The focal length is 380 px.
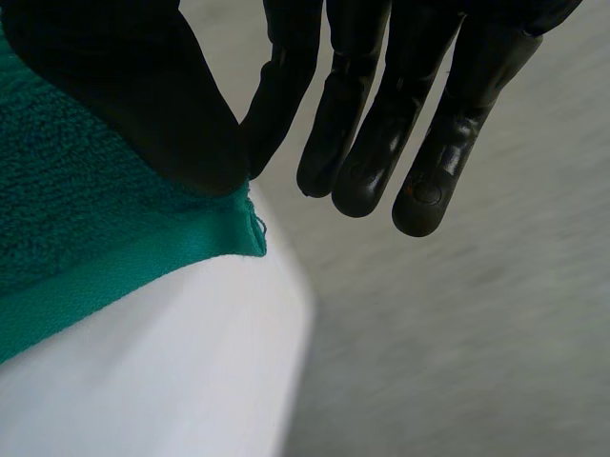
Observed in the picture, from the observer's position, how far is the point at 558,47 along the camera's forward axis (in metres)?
0.439

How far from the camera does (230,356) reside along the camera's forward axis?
0.340 meters

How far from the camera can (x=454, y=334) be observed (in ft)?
1.967

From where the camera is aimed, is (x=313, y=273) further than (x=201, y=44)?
Yes

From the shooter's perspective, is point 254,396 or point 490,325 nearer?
point 254,396

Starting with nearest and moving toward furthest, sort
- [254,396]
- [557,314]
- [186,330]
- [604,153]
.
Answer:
[186,330] < [254,396] < [604,153] < [557,314]

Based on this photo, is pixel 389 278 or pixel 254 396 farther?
pixel 389 278

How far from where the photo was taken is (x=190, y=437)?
0.856 feet

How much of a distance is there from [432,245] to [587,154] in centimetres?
22.4

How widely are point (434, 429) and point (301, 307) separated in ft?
1.205

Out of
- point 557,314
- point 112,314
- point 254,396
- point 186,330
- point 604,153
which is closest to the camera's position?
point 112,314

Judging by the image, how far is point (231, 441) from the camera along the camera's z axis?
30.1 cm

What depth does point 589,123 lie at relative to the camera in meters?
0.462

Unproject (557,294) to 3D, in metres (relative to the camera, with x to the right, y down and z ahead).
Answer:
(0.376, 0.102, 0.547)

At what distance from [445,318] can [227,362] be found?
393mm

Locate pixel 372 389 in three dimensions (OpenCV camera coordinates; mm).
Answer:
(126, 293, 666)

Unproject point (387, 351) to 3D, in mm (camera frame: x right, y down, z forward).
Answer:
(145, 214, 633)

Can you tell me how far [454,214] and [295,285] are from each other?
250 mm

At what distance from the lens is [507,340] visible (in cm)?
58.7

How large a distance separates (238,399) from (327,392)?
0.401 metres

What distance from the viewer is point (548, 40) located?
0.440 m

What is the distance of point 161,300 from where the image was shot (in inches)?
11.19

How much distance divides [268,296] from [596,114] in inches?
18.16
